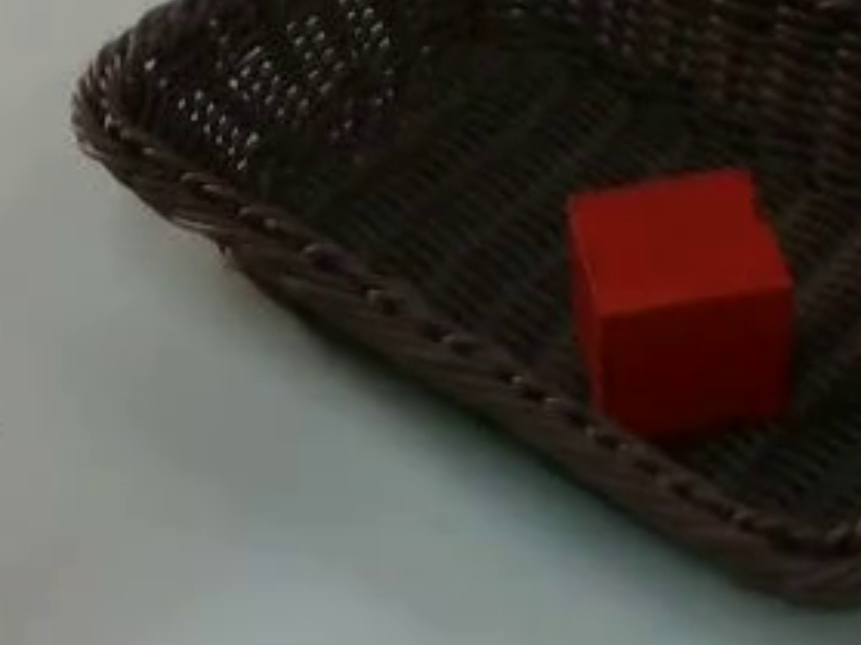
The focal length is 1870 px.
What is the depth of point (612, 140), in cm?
59.7
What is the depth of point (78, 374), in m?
0.558
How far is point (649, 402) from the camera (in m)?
0.498
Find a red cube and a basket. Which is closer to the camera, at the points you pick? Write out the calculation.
Red cube: pixel (677, 266), depth: about 48.3 cm
Basket: pixel (501, 29), depth: about 63.2 cm
Compare the depths: 48.3 < 63.2
Closer: red cube
